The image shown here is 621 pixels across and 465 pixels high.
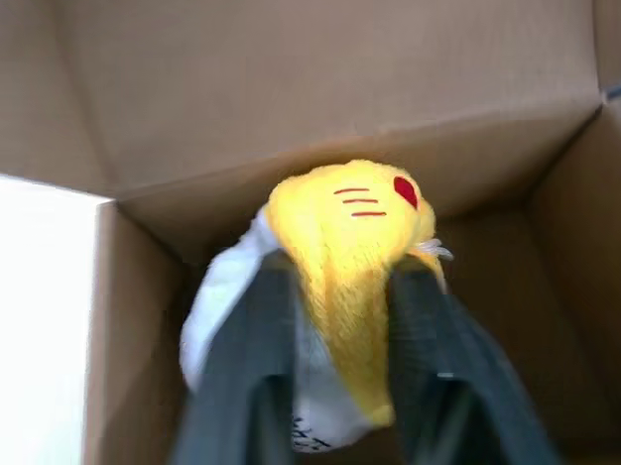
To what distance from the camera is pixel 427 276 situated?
0.251ft

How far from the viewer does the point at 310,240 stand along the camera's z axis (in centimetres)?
8.5

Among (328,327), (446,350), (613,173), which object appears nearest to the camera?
(446,350)

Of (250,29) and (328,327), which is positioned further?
(250,29)

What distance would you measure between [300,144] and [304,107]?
0.010 meters

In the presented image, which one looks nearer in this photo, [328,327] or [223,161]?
[328,327]

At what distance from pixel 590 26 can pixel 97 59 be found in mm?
136

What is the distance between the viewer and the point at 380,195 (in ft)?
0.302

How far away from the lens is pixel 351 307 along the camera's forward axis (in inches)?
3.24

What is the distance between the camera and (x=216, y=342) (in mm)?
63

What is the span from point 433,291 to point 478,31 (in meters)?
0.076

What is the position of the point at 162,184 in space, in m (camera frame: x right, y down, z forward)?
(-0.042, -0.014, 0.111)

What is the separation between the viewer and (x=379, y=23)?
10.7 centimetres

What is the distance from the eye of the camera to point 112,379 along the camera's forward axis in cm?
9.3

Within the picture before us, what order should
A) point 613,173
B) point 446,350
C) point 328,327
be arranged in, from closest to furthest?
point 446,350 < point 328,327 < point 613,173

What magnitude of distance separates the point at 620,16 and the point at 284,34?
8.7 cm

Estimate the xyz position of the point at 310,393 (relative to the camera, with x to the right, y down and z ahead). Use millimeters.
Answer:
(0, 36, 87)

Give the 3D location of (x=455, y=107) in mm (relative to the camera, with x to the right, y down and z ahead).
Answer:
(39, -34, 106)

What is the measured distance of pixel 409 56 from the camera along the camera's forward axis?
0.107m

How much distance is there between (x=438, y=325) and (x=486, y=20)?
8.6 centimetres

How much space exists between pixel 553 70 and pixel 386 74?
4.4cm

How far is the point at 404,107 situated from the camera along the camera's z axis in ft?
0.354
